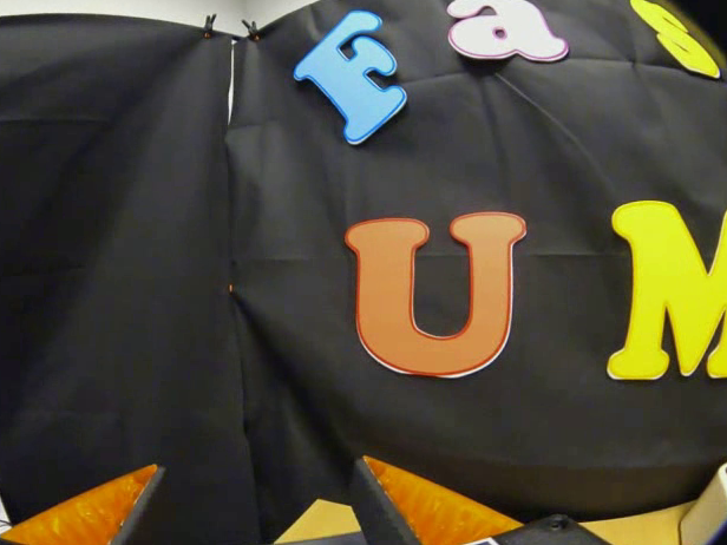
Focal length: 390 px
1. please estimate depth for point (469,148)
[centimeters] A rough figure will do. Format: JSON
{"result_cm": 59}
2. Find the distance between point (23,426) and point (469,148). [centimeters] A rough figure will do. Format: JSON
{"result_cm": 108}
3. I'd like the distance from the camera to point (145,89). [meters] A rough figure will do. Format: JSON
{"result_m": 0.66}
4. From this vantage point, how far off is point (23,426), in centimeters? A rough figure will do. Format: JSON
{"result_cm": 48}
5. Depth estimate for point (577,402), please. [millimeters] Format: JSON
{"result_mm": 485}
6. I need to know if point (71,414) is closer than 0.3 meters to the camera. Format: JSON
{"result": false}
